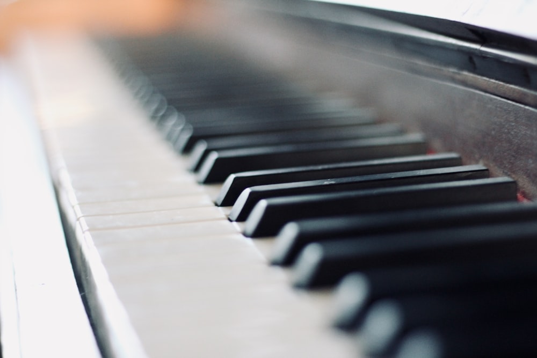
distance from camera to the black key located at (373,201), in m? 0.297 meters
